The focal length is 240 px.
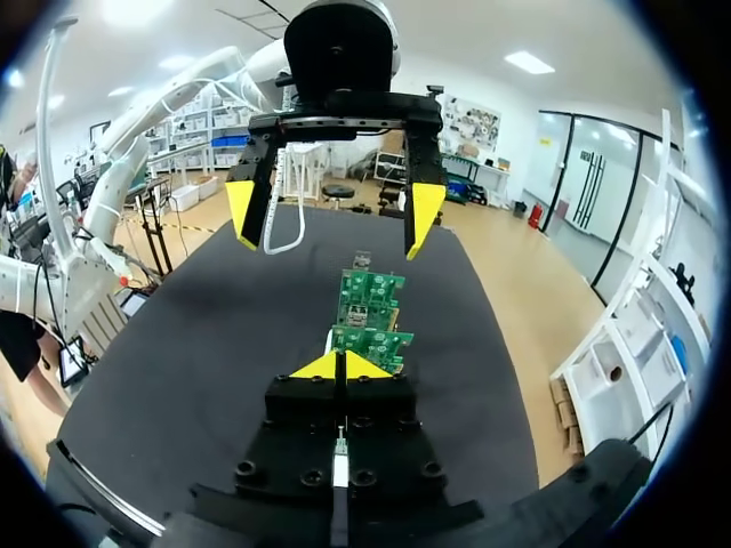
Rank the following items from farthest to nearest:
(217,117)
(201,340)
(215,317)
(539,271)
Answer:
1. (217,117)
2. (539,271)
3. (215,317)
4. (201,340)

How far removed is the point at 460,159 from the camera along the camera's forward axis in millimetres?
3539

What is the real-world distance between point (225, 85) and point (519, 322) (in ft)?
6.952

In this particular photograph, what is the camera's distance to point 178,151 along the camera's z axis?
2.312 meters

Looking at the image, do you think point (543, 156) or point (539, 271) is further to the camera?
point (543, 156)

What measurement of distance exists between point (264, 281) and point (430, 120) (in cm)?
40.0

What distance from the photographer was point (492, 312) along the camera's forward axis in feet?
1.416

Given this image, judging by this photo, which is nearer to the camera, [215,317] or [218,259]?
[215,317]

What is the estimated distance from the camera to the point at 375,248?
58.8 centimetres

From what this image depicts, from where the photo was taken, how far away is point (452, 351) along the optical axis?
34.8 cm

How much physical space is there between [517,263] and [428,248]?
230.7cm

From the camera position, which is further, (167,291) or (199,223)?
(199,223)

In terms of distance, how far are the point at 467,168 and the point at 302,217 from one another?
13.816 ft

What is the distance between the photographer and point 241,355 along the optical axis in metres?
0.302

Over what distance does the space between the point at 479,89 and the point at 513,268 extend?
11.046 feet

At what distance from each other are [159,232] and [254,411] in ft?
4.995

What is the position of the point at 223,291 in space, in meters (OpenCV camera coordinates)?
(-0.234, 0.047, 0.402)

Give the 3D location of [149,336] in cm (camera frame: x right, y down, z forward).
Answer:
(-33.1, 11.6, 28.3)

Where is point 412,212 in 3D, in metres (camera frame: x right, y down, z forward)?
(0.032, -0.027, 0.117)

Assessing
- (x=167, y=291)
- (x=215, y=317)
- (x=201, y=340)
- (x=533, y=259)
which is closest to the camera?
(x=201, y=340)

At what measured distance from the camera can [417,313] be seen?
1.369 ft

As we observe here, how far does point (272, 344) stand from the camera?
1.078ft

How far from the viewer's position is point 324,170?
3.694m
